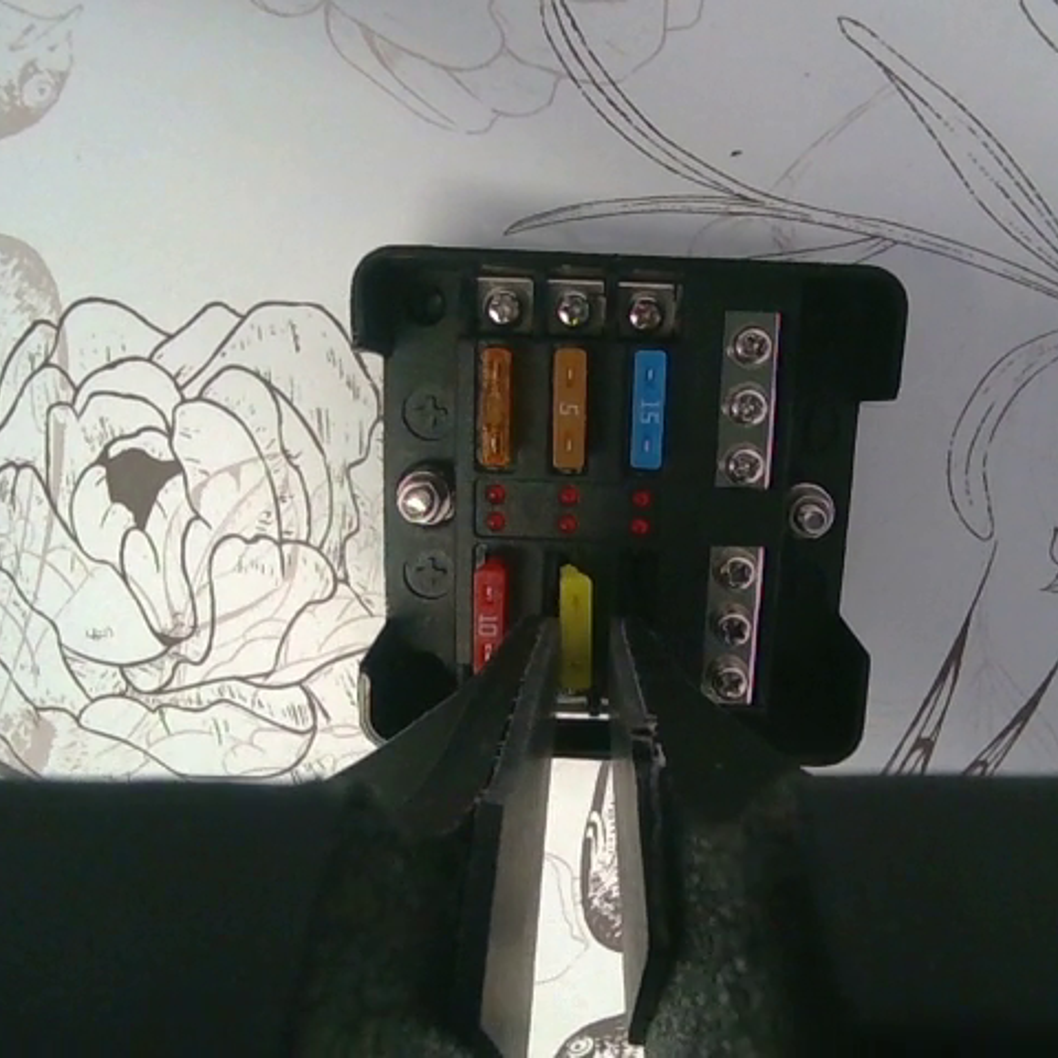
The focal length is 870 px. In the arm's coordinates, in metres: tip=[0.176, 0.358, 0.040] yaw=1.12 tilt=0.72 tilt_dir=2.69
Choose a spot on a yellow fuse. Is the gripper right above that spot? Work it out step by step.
Yellow fuse: pixel (576, 600)
Going straight down, the gripper lands at: (563, 633)
Gap right in the image ≈ 0.003 m
Gap up in the image ≈ 0.006 m
Image right, in the arm's axes = (cos(yaw), sin(yaw)) = (cos(1.12), sin(1.12)) = (0.436, 0.900)
Image up, in the arm's axes = (-sin(yaw), cos(yaw)) = (-0.900, 0.436)
Move = gap right · image right + gap up · image up = 0.003 · (0.436, 0.900) + 0.006 · (-0.900, 0.436) = (-0.004, 0.005) m
Target = tip + move = (0.176, 0.358) + (-0.004, 0.005) = (0.172, 0.363) m
Length of the move = √((-0.004)² + 0.005²) = 0.006 m
Lined up (within 0.02 m)? 0.006 < 0.02, so yes
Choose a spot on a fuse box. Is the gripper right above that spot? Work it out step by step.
Fuse box: pixel (821, 439)
Going straight down, the gripper lands at: (563, 633)
Gap right in the image ≈ 0.045 m
Gap up in the image ≈ 0.033 m
Image right, in the arm's axes = (cos(yaw), sin(yaw)) = (cos(1.12), sin(1.12)) = (0.436, 0.900)
Image up, in the arm's axes = (-sin(yaw), cos(yaw)) = (-0.900, 0.436)
Move = gap right · image right + gap up · image up = 0.045 · (0.436, 0.900) + 0.033 · (-0.900, 0.436) = (-0.010, 0.055) m
Target = tip + move = (0.176, 0.358) + (-0.010, 0.055) = (0.166, 0.413) m
Length of the move = √((-0.010)² + 0.055²) = 0.056 m
Lined up (within 0.02 m)? 0.056 ≥ 0.02, so no
